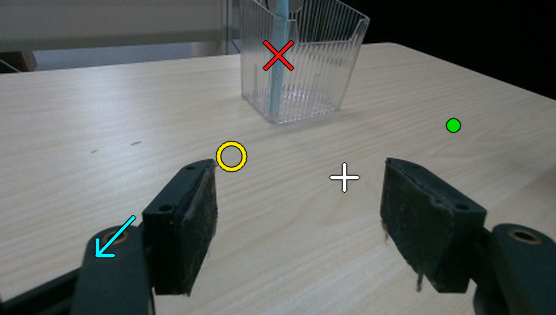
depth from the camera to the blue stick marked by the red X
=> 0.259 m
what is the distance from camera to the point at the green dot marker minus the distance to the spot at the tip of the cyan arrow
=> 0.292 m
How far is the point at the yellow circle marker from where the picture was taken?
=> 0.250 m
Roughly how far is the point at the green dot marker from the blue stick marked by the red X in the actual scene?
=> 0.242 m
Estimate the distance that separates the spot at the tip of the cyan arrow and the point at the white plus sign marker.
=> 0.209 m
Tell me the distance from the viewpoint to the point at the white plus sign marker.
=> 0.246 m
